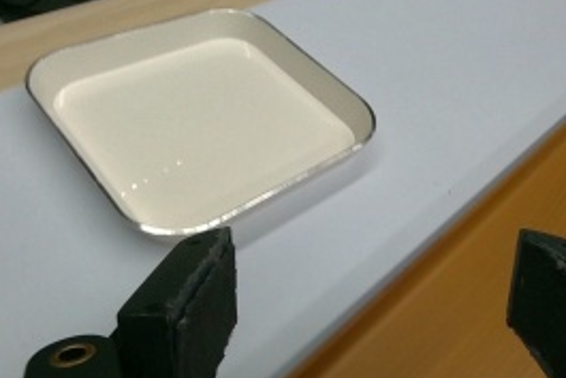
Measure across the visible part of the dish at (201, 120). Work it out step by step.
Physical size: about 15.0 cm
Edge pixels: (87, 167), (301, 49)
Apparent size = sqrt((301 - 87)^2 + (167 - 49)^2) = 244 px
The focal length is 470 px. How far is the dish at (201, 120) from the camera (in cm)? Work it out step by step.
Depth = focal length * physical size / apparent size = 470 * 15.0 / 244 = 28.9 cm
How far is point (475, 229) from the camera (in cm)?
25.0
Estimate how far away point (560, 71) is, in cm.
37.7
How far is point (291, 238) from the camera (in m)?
0.236
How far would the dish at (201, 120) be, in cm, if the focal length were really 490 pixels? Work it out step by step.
Depth = focal length * physical size / apparent size = 490 * 15.0 / 244 = 30.1 cm
